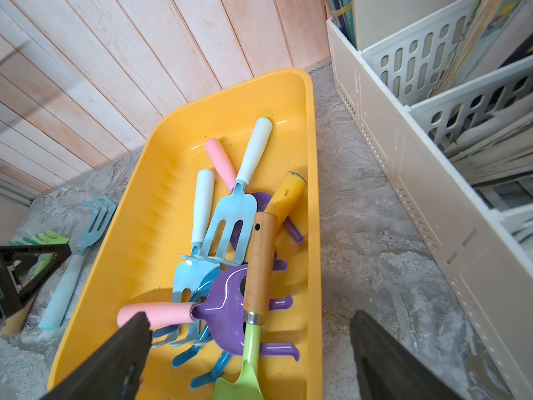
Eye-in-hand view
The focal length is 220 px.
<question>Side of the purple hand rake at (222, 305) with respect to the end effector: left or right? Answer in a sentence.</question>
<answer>It's left for the purple hand rake at (222, 305).</answer>
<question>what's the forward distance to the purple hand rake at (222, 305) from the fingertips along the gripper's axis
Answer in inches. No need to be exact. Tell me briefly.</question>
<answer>3 inches forward.</answer>
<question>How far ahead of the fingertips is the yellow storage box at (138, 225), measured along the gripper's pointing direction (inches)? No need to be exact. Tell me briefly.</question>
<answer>Approx. 8 inches.</answer>
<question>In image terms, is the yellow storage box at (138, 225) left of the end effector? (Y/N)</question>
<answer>Y</answer>
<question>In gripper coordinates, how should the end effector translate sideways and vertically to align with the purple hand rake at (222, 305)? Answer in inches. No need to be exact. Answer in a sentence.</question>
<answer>Move the gripper 1 inch left and 4 inches down.</answer>
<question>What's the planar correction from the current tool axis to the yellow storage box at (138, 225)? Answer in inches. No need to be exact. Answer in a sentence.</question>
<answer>Go 6 inches left and 3 inches down.</answer>
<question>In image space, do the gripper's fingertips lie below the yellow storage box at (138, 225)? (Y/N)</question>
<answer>Y.</answer>
